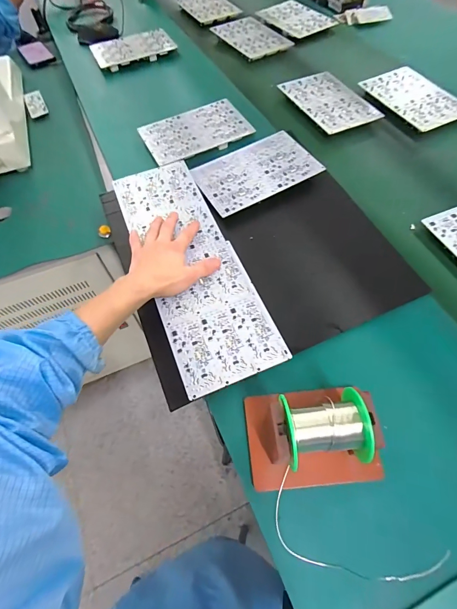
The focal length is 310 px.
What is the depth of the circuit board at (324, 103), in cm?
67.8
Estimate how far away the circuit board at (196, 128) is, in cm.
64.8
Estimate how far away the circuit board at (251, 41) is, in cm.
83.6
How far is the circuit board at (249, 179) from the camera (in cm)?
56.8
